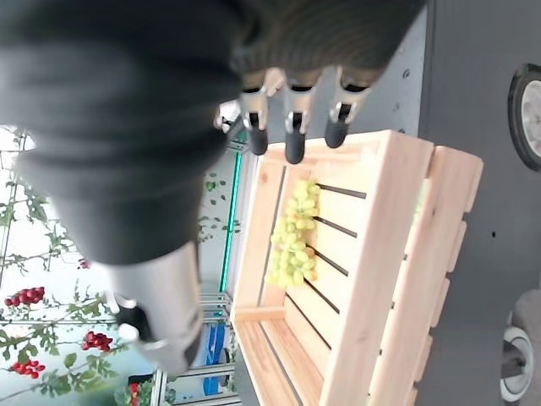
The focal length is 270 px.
* **the spot at (499, 327) depth (from camera):** 386 mm
* **farther of the spot at (242, 337) and the spot at (286, 383):** the spot at (242, 337)
* **farther item, the spot at (128, 329) vs the spot at (434, 255):** the spot at (434, 255)
